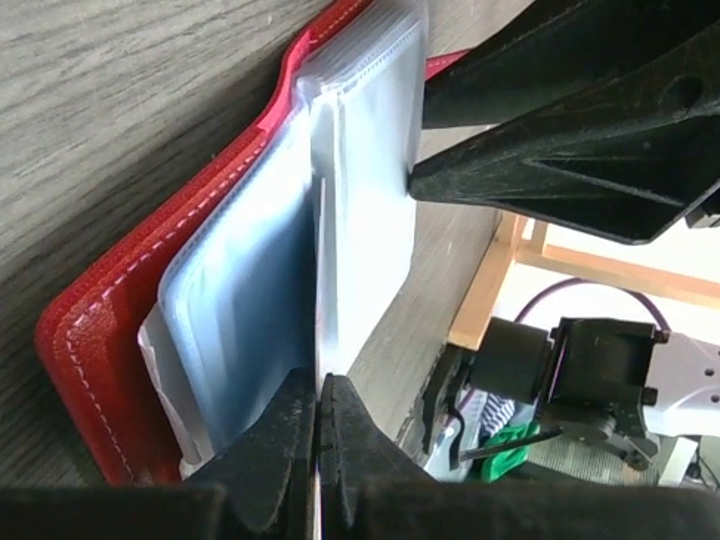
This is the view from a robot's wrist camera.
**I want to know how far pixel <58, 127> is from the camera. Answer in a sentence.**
The distance from the camera to pixel <58, 127> comes out to 9.0cm.

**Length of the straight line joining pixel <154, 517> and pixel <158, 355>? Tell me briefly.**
The estimated distance from pixel <158, 355> to pixel <154, 517> is 7.6cm.

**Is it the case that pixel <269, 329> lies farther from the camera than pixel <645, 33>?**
No.

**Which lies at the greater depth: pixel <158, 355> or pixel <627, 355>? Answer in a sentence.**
Seen from the camera, of pixel <158, 355> and pixel <627, 355> the further one is pixel <627, 355>.

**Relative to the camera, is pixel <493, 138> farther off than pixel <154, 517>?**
Yes.

